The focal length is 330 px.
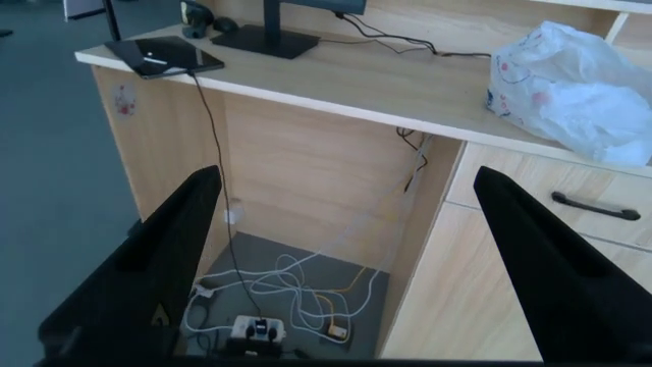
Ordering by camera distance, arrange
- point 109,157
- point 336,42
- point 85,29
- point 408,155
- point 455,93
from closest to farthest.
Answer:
1. point 455,93
2. point 336,42
3. point 408,155
4. point 109,157
5. point 85,29

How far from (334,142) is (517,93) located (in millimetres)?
668

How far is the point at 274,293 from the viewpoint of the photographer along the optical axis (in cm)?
132.7

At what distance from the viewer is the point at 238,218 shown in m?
1.440

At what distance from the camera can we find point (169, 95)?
2.959ft

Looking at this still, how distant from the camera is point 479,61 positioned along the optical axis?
871 millimetres

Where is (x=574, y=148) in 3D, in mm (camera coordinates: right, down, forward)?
(357, -57, 489)

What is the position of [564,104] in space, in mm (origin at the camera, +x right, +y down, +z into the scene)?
(331, -116, 471)

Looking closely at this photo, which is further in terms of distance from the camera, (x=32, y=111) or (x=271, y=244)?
(x=32, y=111)

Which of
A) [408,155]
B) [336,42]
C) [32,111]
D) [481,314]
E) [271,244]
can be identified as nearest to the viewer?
[481,314]

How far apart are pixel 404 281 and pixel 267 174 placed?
69.4 cm

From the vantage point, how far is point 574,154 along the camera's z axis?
51.2 cm

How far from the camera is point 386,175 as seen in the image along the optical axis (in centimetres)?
115.2

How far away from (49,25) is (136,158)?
3.269 m

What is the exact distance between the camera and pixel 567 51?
0.644 meters

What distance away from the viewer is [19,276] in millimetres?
1244

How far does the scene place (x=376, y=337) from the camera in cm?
121.8

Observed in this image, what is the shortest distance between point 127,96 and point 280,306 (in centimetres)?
88.8

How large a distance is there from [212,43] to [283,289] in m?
0.937

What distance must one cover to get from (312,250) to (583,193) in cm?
110.0

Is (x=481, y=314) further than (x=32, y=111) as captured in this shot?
No

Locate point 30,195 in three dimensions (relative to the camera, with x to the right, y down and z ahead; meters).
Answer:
(-1.393, 0.037, 1.554)
